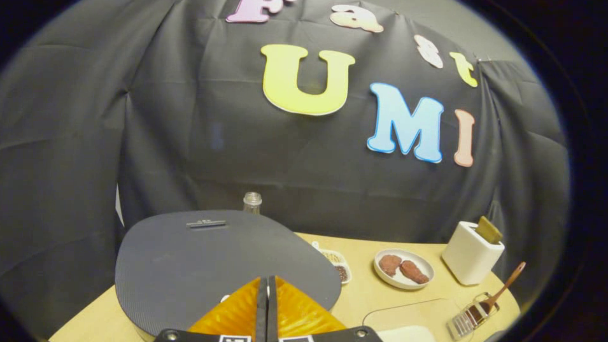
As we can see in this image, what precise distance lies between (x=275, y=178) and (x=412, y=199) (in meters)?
0.55

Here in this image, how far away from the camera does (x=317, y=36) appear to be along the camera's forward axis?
2.081 feet

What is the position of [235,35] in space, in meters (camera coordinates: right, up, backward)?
(-0.231, 0.613, -0.600)

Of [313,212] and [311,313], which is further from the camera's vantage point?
[313,212]

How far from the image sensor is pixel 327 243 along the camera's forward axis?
0.65 meters

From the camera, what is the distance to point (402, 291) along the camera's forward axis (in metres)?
0.40

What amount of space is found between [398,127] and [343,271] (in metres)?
0.58

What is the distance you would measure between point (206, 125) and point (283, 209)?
432mm

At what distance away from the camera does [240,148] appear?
2.133 feet

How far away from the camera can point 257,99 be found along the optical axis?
2.083 ft

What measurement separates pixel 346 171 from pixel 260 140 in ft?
1.03

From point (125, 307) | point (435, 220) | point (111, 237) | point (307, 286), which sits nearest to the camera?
point (125, 307)

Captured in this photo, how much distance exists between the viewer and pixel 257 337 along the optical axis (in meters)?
0.06

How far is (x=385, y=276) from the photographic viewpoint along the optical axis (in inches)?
17.14

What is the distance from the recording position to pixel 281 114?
2.115 ft

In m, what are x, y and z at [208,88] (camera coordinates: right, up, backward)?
(-0.323, 0.343, -0.613)

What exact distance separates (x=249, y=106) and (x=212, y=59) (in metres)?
0.28

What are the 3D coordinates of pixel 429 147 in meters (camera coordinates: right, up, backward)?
(0.510, 0.115, -0.704)

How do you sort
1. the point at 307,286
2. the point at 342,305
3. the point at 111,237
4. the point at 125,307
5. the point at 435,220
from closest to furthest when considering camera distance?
the point at 125,307, the point at 307,286, the point at 342,305, the point at 111,237, the point at 435,220

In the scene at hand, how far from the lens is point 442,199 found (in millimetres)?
757

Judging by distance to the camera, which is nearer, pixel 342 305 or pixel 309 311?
pixel 309 311

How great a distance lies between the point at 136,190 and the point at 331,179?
2.571 ft

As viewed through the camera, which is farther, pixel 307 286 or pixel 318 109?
pixel 318 109
